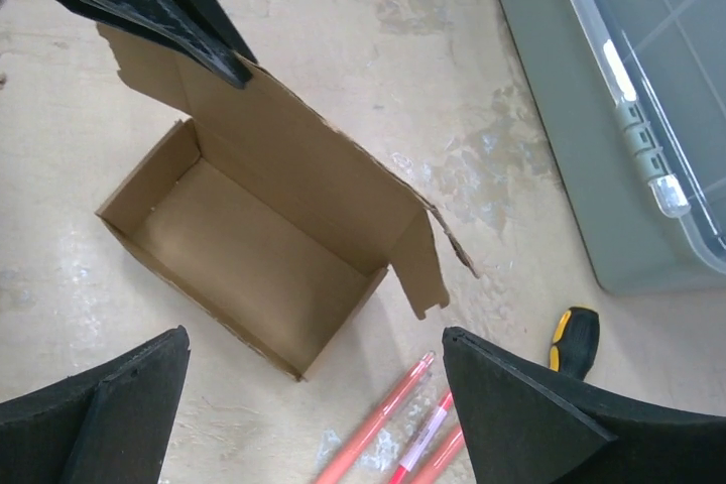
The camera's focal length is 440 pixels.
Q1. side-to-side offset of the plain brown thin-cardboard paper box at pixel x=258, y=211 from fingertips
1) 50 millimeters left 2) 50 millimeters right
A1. 1

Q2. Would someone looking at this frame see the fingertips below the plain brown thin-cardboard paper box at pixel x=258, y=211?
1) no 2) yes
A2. 2

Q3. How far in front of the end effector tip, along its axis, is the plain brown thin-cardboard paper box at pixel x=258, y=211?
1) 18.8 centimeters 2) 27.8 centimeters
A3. 1

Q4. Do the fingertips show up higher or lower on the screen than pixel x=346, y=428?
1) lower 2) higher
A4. 2

